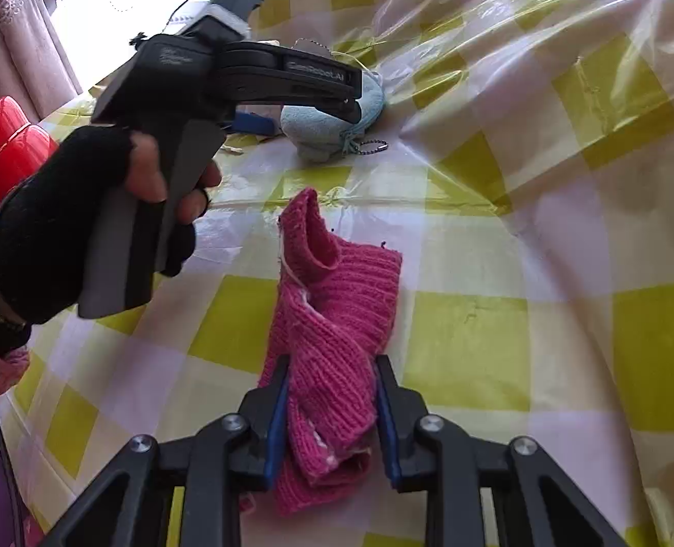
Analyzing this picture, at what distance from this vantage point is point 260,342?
5.97 inches

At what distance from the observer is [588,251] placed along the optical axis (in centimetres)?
10.8

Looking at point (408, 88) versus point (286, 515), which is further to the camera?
point (408, 88)

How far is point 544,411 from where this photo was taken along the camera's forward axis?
3.93 inches

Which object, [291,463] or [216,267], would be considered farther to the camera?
[216,267]

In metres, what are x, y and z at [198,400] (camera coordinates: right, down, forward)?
(-0.069, 0.063, 0.137)

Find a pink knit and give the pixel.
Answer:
[330, 341]

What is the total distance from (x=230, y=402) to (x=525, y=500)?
12.8 cm

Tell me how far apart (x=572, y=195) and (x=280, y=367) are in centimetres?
14.8

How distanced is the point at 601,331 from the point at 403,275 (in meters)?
0.103

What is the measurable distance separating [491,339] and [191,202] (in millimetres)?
159

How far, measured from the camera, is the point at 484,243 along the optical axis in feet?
0.519

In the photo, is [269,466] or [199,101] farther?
[199,101]

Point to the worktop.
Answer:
(560, 346)

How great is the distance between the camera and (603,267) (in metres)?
0.099

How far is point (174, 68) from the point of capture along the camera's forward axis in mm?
94

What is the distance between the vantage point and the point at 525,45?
0.401 ft

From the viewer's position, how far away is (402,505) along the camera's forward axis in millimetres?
93

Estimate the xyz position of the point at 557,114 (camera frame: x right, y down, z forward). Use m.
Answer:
(0.108, -0.079, 0.112)
